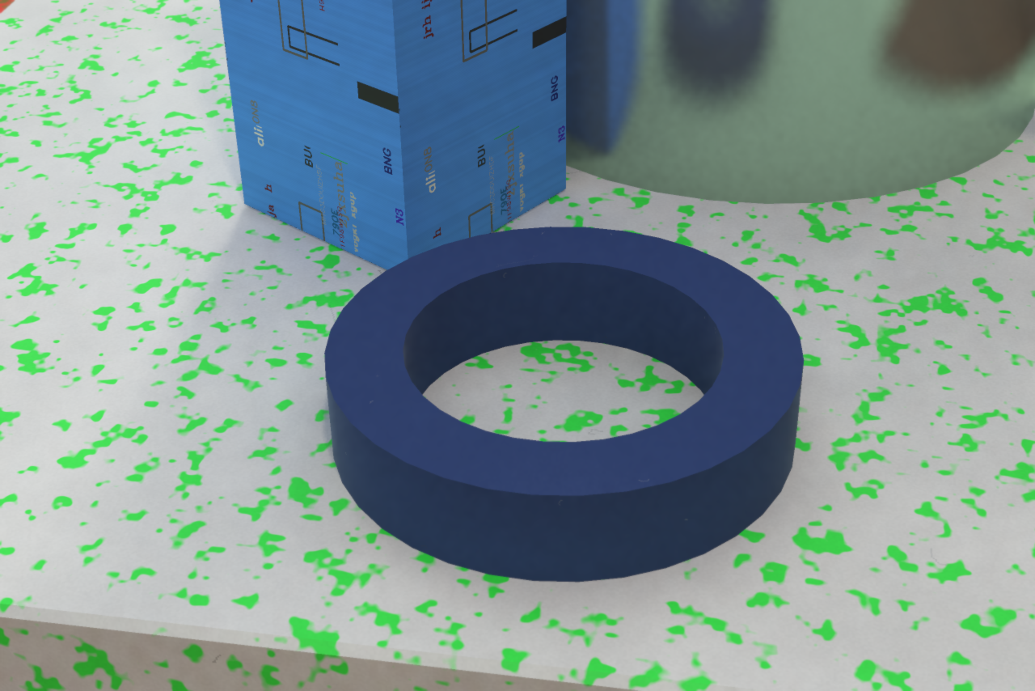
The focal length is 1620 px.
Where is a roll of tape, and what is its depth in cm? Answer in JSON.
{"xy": [563, 486], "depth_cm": 34.0}
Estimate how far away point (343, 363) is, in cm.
37.9
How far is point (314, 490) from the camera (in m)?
0.378
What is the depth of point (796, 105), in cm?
47.0
